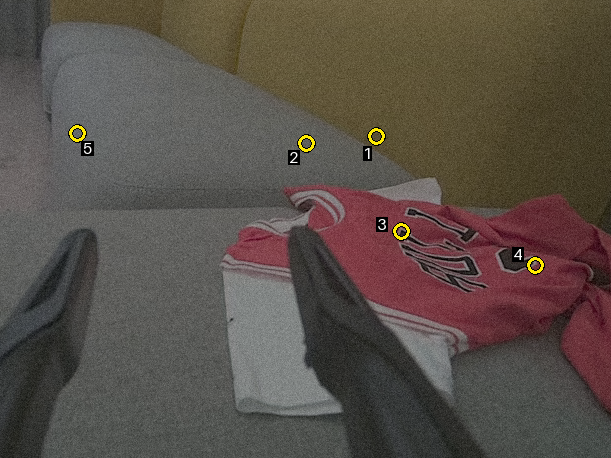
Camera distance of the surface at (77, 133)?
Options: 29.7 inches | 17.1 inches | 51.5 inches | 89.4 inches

29.7 inches

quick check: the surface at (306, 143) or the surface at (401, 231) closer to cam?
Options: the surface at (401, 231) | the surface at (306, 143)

the surface at (401, 231)

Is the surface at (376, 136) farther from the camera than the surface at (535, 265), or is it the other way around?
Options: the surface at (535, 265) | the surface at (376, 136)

the surface at (376, 136)

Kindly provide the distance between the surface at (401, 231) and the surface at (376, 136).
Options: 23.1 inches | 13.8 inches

23.1 inches

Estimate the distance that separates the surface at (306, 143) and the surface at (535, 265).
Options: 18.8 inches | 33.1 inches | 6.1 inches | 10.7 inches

18.8 inches

